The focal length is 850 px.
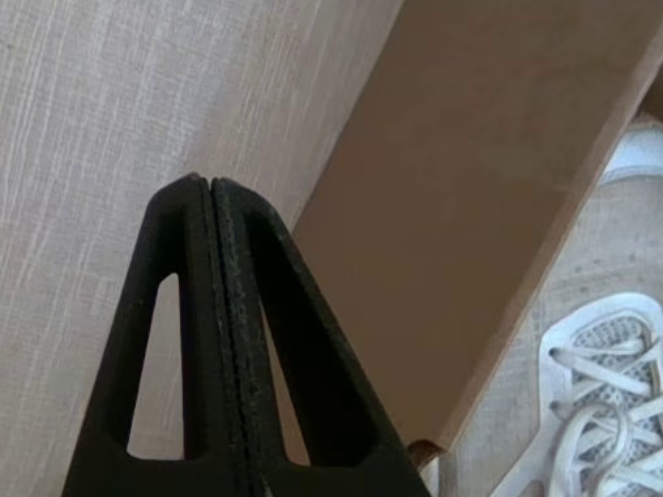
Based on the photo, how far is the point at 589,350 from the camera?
0.330 meters

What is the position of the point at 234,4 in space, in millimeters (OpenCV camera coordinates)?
(-34, -85, 296)

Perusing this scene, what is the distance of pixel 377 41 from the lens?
32.2cm

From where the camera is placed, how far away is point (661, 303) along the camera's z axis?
338mm

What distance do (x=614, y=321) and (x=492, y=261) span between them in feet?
0.358

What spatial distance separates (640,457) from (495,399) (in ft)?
0.172

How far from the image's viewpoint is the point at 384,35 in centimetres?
32.3

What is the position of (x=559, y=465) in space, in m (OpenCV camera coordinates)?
(0.077, 0.076, 0.324)

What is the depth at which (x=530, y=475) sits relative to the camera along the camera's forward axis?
329mm

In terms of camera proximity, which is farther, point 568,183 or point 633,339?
point 633,339

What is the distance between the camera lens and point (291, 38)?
309 mm

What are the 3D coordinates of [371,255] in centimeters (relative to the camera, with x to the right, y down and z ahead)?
(1.1, 0.2, 28.3)

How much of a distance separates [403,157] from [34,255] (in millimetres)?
131

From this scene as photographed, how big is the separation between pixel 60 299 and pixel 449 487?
15.8cm

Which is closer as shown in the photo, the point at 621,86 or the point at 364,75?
the point at 621,86

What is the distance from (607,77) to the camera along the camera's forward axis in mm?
229

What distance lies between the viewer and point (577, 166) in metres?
0.228

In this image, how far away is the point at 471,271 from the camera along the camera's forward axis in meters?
0.244

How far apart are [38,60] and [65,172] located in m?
0.040

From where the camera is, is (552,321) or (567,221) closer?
(567,221)

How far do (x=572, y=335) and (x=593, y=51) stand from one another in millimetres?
123
